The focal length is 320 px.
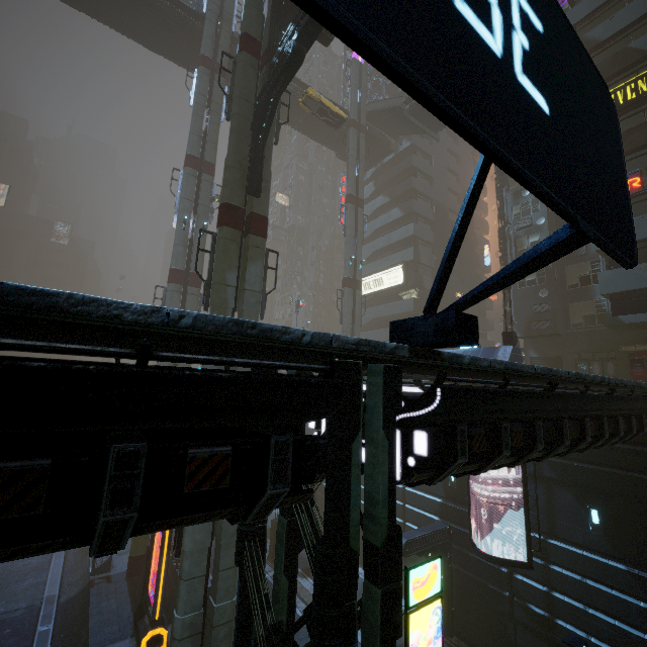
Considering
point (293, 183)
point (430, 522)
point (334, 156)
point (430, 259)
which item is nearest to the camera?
point (430, 522)

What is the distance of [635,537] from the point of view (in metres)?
11.4

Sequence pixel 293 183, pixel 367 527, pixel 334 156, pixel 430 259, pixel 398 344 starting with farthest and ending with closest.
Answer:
pixel 334 156 > pixel 293 183 > pixel 430 259 > pixel 367 527 > pixel 398 344

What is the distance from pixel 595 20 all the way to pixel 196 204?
1261 inches

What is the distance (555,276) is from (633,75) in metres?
13.4

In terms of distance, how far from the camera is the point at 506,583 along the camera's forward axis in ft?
46.6

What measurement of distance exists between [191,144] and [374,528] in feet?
91.6

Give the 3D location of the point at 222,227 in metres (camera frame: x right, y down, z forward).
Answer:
(-4.28, -4.06, 13.75)

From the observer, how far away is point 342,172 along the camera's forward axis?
230 feet

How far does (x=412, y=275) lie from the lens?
36375 millimetres

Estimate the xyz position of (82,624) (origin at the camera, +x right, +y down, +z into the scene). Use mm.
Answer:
(-11896, 14839, 15961)

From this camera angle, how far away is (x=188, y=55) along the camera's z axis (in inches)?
1184

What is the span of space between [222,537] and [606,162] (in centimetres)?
1467

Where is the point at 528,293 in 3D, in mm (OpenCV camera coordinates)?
(16245, -2367, 25672)

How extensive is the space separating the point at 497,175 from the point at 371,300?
19063mm

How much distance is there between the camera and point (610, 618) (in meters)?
11.5

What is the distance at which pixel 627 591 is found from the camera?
11.2 metres

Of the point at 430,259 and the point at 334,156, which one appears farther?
the point at 334,156

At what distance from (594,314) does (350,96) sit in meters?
32.2

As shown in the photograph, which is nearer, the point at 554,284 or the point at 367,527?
the point at 367,527

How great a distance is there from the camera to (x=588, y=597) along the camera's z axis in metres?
12.0

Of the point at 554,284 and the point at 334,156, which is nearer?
the point at 554,284

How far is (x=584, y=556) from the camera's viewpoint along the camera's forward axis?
12.2 meters
